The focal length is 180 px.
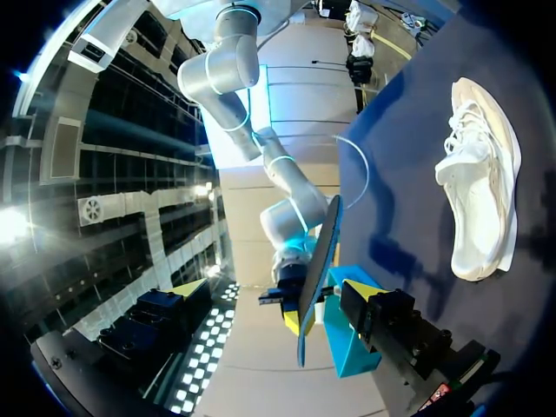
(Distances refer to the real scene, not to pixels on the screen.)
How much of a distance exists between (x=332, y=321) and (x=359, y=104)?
2.291 metres

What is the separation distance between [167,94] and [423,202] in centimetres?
619.0

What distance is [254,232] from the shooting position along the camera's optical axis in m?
2.524

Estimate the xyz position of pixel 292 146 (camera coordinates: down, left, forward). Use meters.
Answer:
(-0.789, -0.189, 2.083)

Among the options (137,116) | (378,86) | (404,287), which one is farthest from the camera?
(137,116)

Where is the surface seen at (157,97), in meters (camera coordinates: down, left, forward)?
(-3.267, 3.369, 3.634)

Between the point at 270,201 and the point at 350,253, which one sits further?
the point at 270,201

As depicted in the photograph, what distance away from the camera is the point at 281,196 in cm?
232.2

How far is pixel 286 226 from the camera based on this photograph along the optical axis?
450 mm

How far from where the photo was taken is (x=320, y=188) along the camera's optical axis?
2.256 m

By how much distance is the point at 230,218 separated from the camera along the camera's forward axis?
2459 millimetres

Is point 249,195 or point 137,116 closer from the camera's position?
point 249,195

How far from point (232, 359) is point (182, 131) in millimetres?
6053

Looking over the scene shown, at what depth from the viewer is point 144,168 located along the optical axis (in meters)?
3.801

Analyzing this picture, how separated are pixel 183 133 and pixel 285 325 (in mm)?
5957

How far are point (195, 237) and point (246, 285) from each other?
3.937m

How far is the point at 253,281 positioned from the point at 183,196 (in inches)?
157.79

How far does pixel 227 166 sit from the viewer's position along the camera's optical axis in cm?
185.5

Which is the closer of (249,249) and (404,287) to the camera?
(404,287)

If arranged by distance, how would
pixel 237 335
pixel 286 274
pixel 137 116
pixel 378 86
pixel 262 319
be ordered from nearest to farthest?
pixel 286 274 → pixel 378 86 → pixel 237 335 → pixel 262 319 → pixel 137 116

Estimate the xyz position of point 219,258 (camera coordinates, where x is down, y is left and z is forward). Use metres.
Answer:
(1.879, 2.346, 7.158)

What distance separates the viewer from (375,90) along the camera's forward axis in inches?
55.46

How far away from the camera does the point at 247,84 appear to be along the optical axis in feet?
1.066
